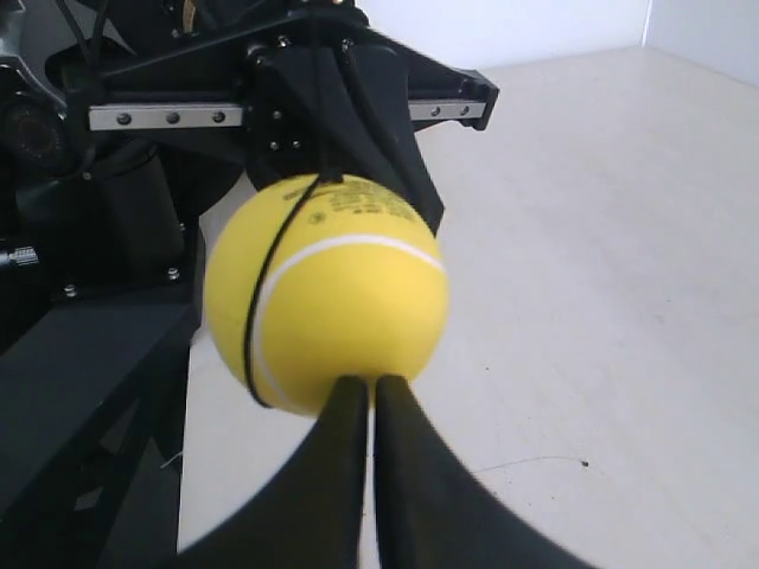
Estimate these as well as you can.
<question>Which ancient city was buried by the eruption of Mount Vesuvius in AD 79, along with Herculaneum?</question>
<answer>Pompeii</answer>
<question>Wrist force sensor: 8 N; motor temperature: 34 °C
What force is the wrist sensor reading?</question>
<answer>The wrist force sensor is reading 8 N.</answer>
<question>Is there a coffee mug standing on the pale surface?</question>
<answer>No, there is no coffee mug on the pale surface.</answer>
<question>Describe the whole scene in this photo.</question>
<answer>A black robotic mechanism with metal strips and screws is next to a yellow ball that has a white curved line and a dark line on it. Dark gripper fingers reach in from the bottom edge. Behind them is a mostly bare, pale surface with a few small marks.</answer>
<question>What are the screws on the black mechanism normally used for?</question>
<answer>Fastening parts together</answer>
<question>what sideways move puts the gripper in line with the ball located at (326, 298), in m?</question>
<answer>left: 0.010m</answer>
